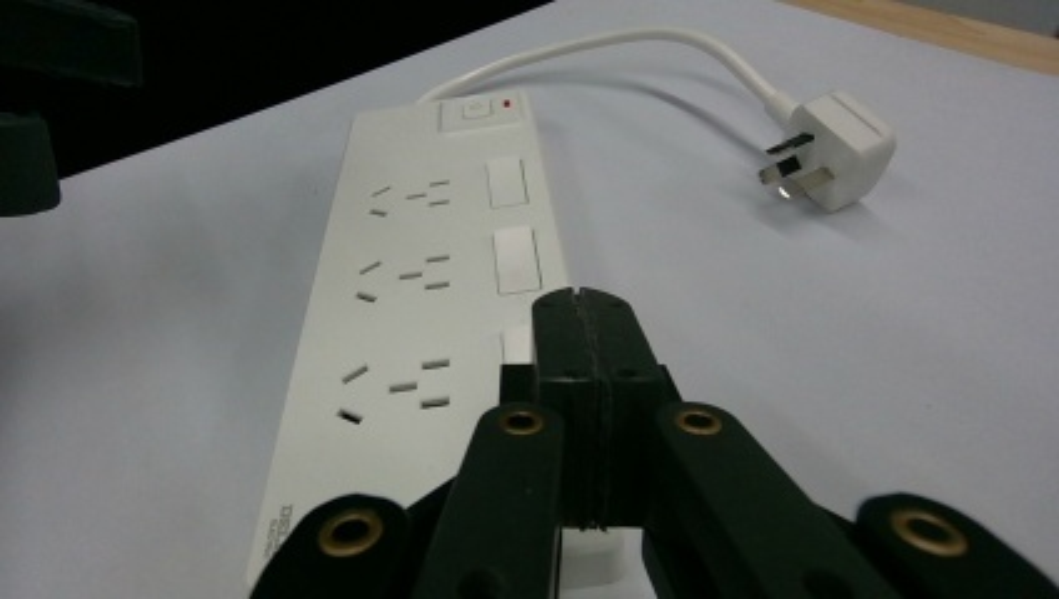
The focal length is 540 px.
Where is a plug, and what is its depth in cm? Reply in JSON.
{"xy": [832, 155], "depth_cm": 19.7}
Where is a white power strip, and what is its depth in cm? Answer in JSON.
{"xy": [438, 265], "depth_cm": 18.2}
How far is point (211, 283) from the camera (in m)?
0.23
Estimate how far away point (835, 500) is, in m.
0.14
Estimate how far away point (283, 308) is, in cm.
21.2
